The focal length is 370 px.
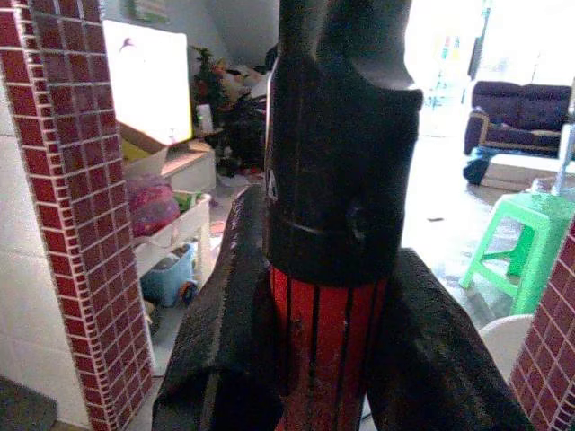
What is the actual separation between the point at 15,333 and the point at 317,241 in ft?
3.38

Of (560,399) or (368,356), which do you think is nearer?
(368,356)

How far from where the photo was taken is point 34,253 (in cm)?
70.6

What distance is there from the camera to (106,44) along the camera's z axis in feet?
2.28

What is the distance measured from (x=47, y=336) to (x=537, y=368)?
99.1 centimetres

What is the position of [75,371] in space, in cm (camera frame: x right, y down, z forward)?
(-47.4, 34.5, 80.3)

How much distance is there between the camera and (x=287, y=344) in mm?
68

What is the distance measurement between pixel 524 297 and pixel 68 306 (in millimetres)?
1306

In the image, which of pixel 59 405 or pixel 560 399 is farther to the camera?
pixel 59 405

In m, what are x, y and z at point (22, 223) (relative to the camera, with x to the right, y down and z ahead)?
(-0.502, 0.015, 0.682)

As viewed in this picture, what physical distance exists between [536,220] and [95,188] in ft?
4.14

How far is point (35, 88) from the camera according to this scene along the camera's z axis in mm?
560

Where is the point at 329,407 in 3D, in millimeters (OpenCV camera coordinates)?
(7, 37, 71)

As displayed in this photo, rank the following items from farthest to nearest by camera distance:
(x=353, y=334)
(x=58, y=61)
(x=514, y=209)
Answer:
(x=514, y=209) > (x=58, y=61) > (x=353, y=334)

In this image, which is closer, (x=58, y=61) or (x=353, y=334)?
(x=353, y=334)

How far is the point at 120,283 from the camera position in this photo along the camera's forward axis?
81.8cm

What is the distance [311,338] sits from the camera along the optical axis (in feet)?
0.21

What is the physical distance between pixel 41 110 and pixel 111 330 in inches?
18.96

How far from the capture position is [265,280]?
0.228ft

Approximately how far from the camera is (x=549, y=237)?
1.14 meters

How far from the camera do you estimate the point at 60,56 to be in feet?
1.94

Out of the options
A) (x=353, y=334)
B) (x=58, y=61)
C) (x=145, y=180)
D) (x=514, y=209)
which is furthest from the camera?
(x=514, y=209)
